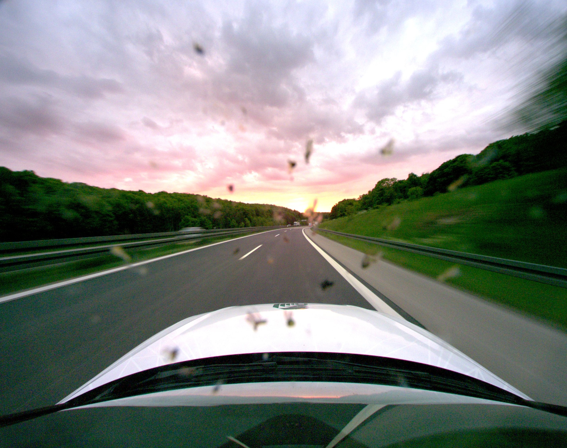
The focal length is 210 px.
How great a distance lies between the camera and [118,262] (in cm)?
895

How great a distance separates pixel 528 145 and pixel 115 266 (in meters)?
15.9

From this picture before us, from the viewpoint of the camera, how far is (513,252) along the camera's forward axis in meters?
6.86

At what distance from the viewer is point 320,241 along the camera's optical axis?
18.4 meters

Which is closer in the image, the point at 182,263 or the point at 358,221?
the point at 182,263

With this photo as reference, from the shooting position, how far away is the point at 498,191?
441 inches

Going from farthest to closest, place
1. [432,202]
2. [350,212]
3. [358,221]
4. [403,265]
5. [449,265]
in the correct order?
[350,212] → [358,221] → [432,202] → [403,265] → [449,265]

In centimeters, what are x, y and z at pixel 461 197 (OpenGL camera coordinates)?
(1139, 166, -1392)

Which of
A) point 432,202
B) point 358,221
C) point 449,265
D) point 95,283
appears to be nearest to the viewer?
point 95,283

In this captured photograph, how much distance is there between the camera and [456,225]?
10.6 metres

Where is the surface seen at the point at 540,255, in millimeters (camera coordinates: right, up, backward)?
(7291, -921, -6104)

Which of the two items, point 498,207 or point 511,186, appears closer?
point 498,207

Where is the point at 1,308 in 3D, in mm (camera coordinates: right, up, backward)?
(-5384, -1594, -3993)

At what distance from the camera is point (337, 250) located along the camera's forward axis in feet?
40.1

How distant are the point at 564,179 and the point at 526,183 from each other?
16.5 ft

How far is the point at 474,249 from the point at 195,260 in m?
11.2

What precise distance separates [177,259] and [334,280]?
739 cm

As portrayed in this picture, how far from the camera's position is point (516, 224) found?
7.80m

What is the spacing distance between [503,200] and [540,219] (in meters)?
2.79

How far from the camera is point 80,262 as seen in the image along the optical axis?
8.03m

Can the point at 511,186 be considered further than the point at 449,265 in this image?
Yes

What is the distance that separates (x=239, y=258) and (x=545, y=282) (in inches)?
351

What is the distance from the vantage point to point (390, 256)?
862cm
